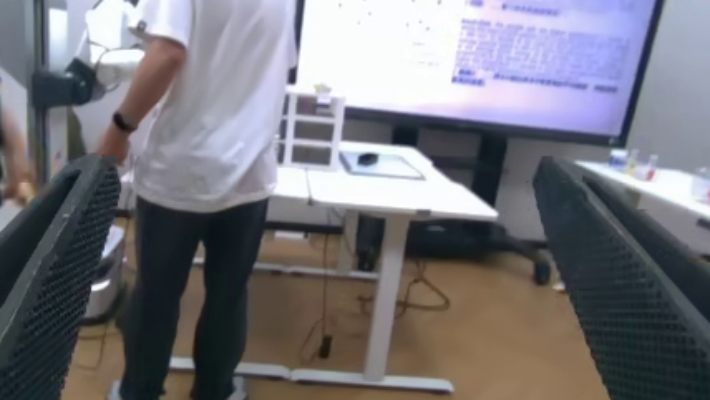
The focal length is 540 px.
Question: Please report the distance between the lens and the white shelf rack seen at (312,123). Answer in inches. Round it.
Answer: Approx. 79 inches.

